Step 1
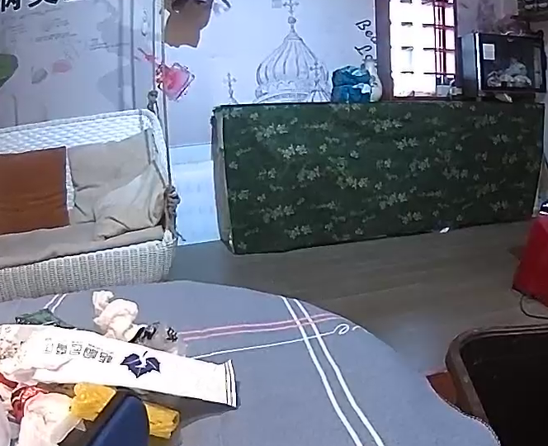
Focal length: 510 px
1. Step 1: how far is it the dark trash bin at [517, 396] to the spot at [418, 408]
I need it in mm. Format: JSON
{"value_mm": 283}
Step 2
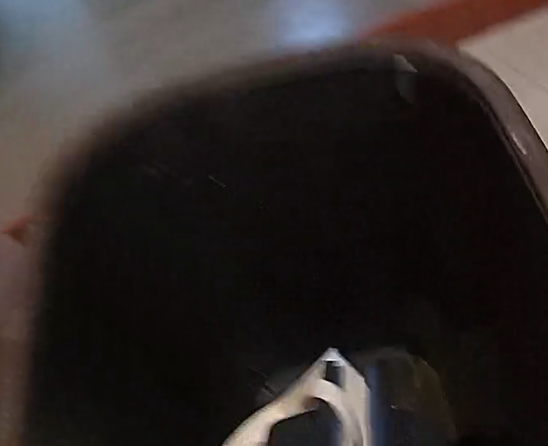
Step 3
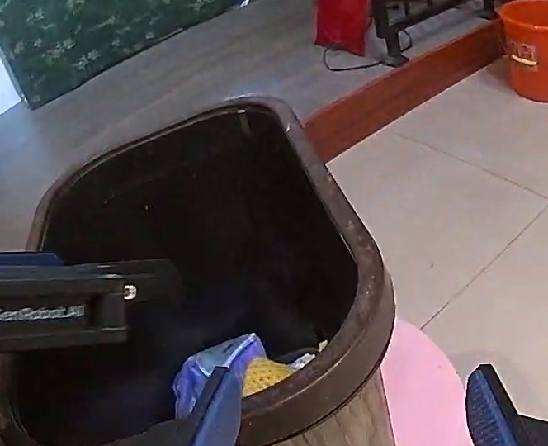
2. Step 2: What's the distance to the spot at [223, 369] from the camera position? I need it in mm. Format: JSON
{"value_mm": 362}
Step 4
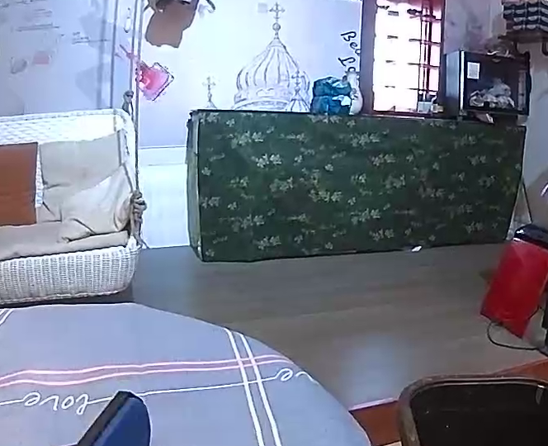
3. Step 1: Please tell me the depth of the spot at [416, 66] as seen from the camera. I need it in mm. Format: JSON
{"value_mm": 2820}
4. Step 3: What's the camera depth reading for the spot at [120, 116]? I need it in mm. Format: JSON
{"value_mm": 1662}
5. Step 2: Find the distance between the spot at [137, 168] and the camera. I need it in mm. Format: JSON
{"value_mm": 253}
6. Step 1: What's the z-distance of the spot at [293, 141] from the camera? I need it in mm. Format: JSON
{"value_mm": 2414}
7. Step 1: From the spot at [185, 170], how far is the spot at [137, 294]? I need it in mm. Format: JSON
{"value_mm": 2145}
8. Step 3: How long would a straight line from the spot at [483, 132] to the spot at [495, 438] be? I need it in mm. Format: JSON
{"value_mm": 1320}
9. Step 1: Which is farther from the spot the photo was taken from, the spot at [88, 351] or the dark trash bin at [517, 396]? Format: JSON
{"value": "dark trash bin at [517, 396]"}
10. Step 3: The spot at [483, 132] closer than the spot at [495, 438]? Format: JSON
{"value": false}
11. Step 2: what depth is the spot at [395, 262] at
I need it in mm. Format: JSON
{"value_mm": 299}
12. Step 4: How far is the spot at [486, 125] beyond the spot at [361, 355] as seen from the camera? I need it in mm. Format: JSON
{"value_mm": 1132}
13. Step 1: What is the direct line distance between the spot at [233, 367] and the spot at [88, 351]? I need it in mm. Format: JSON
{"value_mm": 130}
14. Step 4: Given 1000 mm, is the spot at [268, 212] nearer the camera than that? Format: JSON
{"value": false}
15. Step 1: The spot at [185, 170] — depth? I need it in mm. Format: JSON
{"value_mm": 2733}
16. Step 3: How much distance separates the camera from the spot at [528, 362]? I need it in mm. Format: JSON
{"value_mm": 744}
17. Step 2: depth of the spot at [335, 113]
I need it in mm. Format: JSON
{"value_mm": 240}
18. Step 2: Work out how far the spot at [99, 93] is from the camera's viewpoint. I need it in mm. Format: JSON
{"value_mm": 1122}
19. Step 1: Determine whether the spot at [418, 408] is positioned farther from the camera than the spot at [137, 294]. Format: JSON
{"value": false}
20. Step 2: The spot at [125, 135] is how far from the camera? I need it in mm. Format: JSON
{"value_mm": 241}
